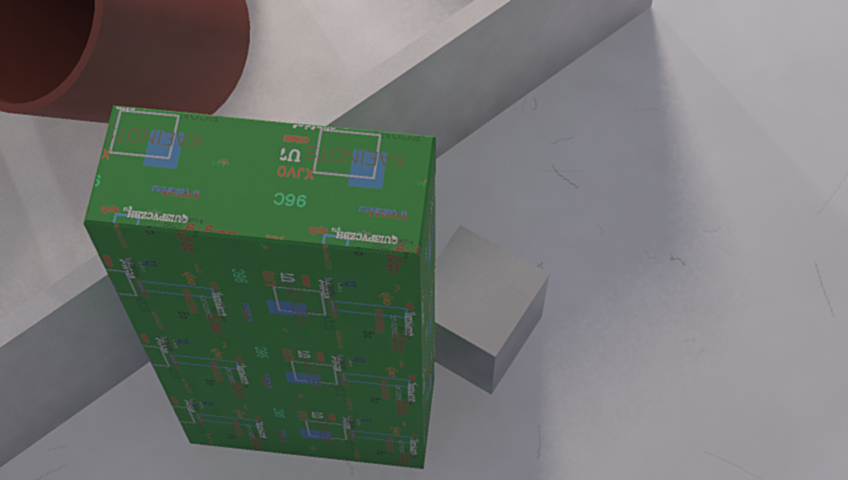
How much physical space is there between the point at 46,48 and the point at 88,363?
0.113m

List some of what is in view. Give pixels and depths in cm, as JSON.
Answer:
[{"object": "cube", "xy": [484, 307], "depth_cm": 48.0}]

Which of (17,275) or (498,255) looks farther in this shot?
(17,275)

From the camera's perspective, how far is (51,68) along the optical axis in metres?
0.491

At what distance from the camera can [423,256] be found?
353mm

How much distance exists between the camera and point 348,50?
0.570 meters

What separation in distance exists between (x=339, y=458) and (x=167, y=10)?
16.7 centimetres

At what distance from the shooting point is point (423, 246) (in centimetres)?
34.8

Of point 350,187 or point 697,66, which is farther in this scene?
point 697,66

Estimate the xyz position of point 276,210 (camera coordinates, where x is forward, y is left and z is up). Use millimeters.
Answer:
(344, 37, 7)

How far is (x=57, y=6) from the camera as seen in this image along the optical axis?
496 mm

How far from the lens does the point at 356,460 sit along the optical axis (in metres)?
0.491

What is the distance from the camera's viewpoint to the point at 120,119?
1.169 ft

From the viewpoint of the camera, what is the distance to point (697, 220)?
53.6 cm

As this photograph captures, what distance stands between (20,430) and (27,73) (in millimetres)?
124

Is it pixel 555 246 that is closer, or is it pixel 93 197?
pixel 93 197

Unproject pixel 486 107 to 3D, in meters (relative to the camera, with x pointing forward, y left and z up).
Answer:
(0.546, -0.025, 0.052)

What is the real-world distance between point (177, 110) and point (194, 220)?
0.148 meters
